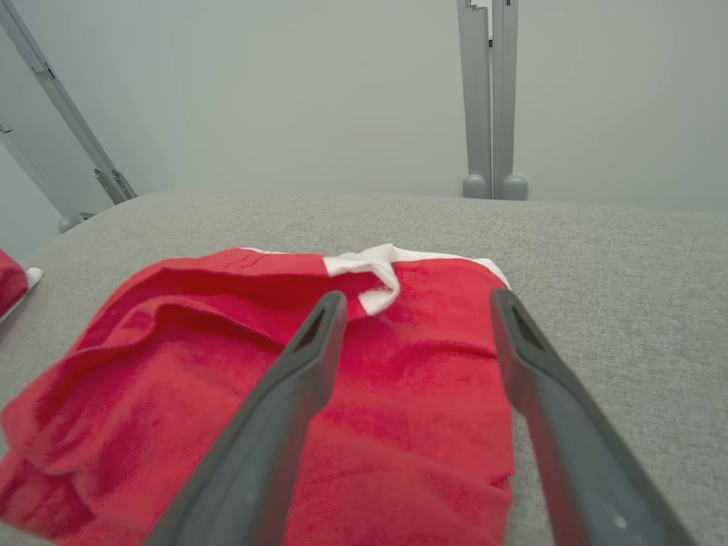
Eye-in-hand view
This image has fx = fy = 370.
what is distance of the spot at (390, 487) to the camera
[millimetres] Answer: Roughly 101mm from the viewpoint.
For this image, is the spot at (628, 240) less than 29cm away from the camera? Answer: Yes.
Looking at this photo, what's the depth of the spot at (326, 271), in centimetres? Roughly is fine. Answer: Looks like 13cm.
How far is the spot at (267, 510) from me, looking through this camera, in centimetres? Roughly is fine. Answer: The spot at (267, 510) sits about 6cm away.
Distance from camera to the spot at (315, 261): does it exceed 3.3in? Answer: Yes.
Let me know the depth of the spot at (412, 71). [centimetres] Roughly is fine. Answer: It's roughly 55cm from the lens.
